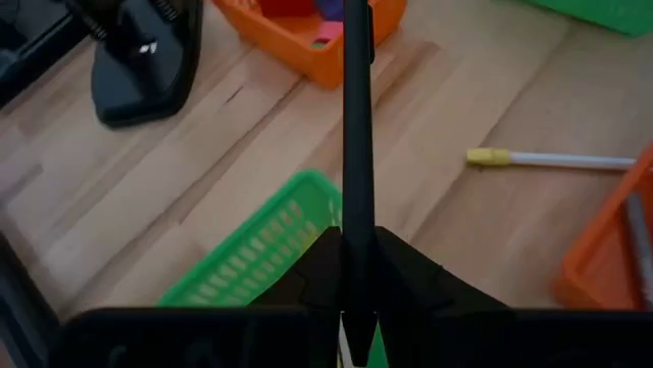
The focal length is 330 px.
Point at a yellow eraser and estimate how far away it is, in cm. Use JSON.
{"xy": [482, 156], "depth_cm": 21.8}
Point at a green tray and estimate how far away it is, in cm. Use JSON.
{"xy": [257, 254], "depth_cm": 18.9}
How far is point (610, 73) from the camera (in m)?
0.23
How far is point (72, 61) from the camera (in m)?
0.32
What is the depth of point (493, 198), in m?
0.21
